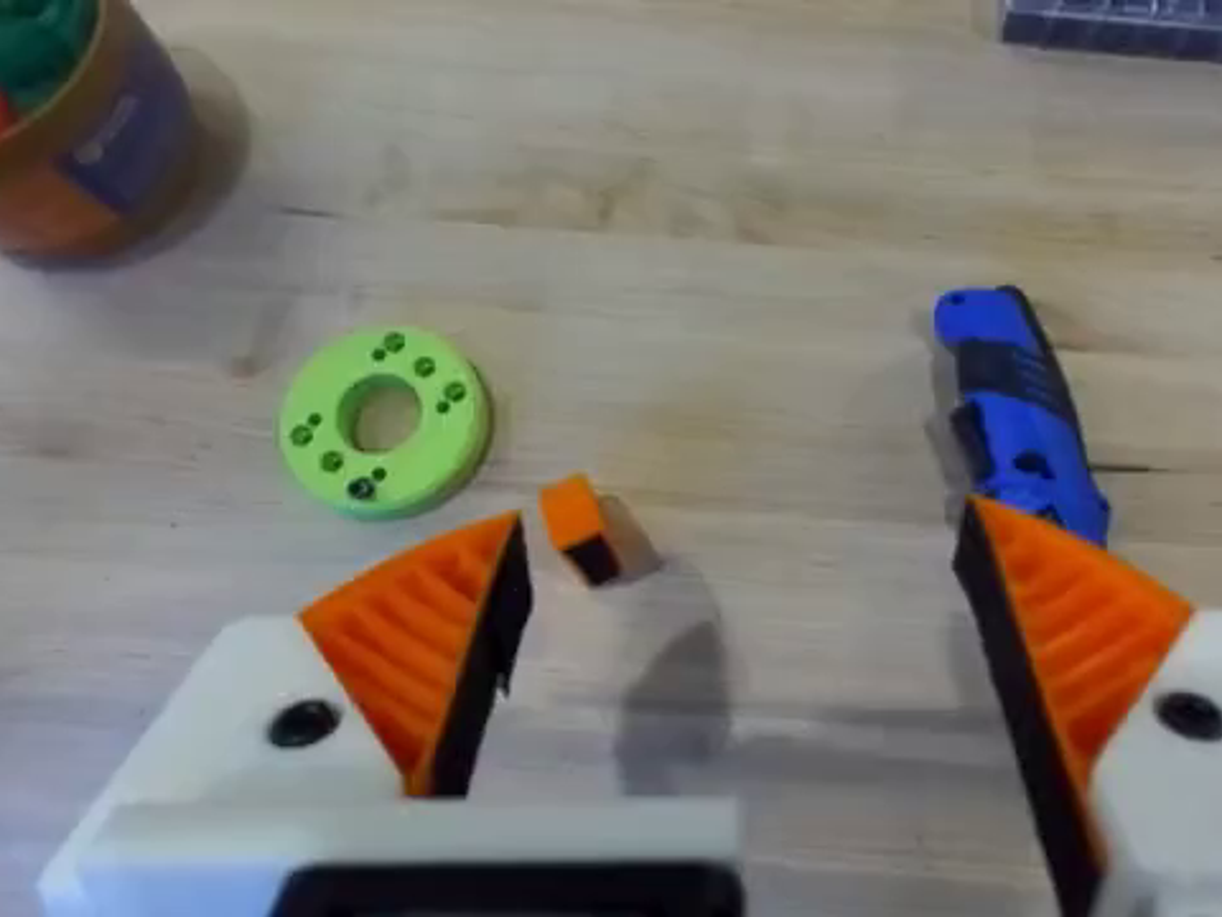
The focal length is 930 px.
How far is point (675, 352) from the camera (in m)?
0.45
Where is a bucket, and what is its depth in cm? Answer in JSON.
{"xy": [59, 154], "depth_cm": 38.7}
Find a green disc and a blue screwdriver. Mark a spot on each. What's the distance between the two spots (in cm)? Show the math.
Green disc: pixel (385, 419), depth: about 43.2 cm
Blue screwdriver: pixel (1011, 436), depth: about 40.1 cm
Gap across the image: about 28.1 cm
Depth gap = 43.2 - 40.1 = 3.1 cm
Total distance = sqrt(gap across the image^2 + depth gap^2) = sqrt(28.1^2 + 3.1^2) = 28.3 cm
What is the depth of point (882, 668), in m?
0.41
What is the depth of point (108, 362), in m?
0.44
